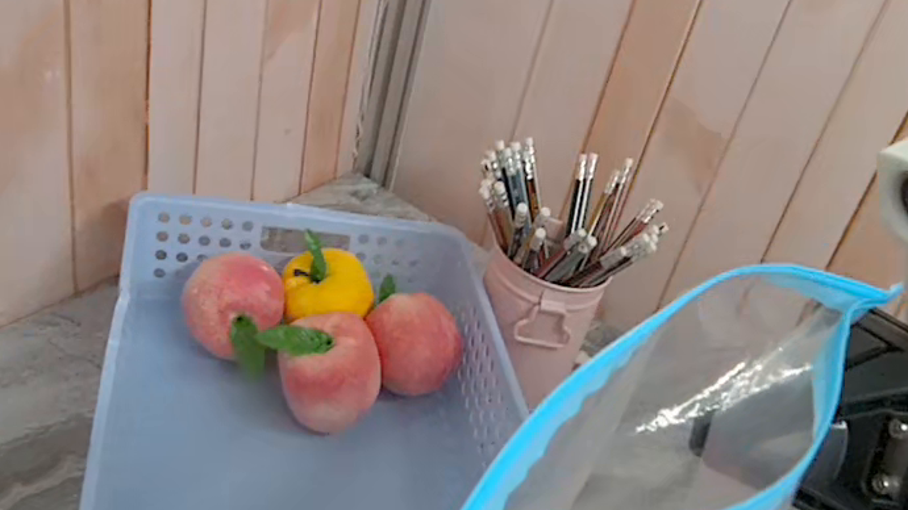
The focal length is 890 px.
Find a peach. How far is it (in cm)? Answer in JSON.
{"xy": [234, 285], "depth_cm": 59.3}
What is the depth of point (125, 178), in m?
0.642
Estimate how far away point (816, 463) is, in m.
0.300
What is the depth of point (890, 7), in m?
0.655
